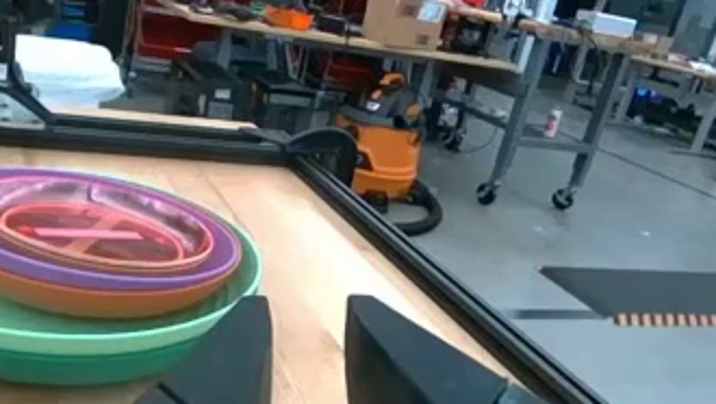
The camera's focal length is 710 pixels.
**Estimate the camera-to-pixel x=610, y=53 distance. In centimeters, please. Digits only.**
431

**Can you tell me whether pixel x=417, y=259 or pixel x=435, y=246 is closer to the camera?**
pixel x=417, y=259

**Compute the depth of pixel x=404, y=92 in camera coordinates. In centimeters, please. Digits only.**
364

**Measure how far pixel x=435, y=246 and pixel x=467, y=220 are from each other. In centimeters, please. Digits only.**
50

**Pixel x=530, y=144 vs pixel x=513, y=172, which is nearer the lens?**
pixel x=530, y=144

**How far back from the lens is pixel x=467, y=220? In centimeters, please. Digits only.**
368

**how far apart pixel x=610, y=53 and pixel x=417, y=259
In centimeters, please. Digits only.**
405

